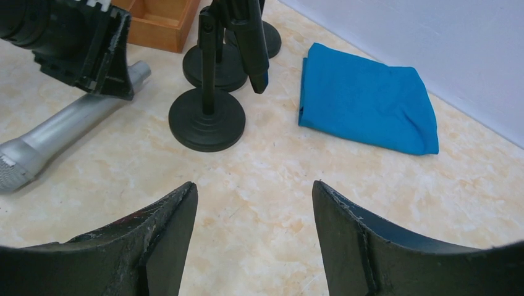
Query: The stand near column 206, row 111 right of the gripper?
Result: no
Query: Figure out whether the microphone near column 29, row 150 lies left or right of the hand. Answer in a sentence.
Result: With respect to the fingers, the microphone near column 29, row 150 is located on the left.
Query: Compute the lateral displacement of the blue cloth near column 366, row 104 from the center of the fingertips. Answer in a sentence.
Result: For the fingers to line up with the blue cloth, the hand should shift 19 centimeters to the right.
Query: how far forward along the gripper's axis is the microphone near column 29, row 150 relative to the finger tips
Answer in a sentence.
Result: The microphone near column 29, row 150 lies ahead of the gripper tips, along the gripper axis, by 11 centimeters.
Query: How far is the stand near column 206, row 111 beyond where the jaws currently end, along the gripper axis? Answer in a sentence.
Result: The axial distance from the jaws to the stand near column 206, row 111 is 21 centimeters.
